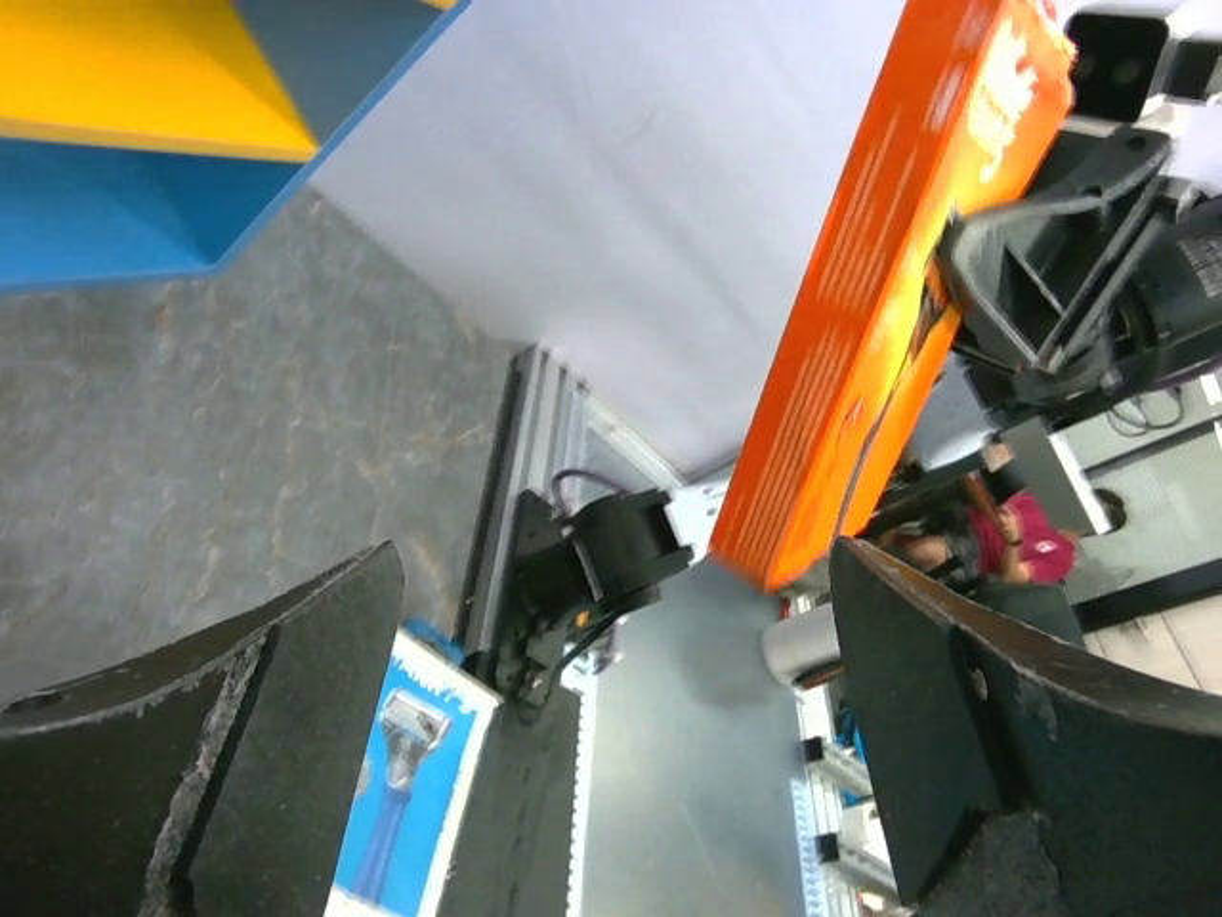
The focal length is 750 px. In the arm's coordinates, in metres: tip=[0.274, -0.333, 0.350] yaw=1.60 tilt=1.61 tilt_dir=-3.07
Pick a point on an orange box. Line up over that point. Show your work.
Orange box: pixel (974, 96)
Spot straight below the gripper: (28, 872)
Gap right in the picture ~ 0.031 m
Gap up in the picture ~ 0.116 m
Picture right, in the arm's axes = (cos(yaw), sin(yaw)) = (cos(1.60), sin(1.60)) = (-0.029, 1.000)
Picture up, in the arm's axes = (-sin(yaw), cos(yaw)) = (-1.000, -0.029)
Move = gap right * picture right + gap up * picture up = 0.031 * (-0.029, 1.000) + 0.116 * (-1.000, -0.029) = (-0.117, 0.028) m
New position = tip + move = (0.274, -0.333) + (-0.117, 0.028) = (0.157, -0.305) m
Length of the move = sqrt((-0.117)**2 + 0.028**2) = 0.120 m
Already lined up (within 0.02 m)? 0.120 >= 0.02, so no
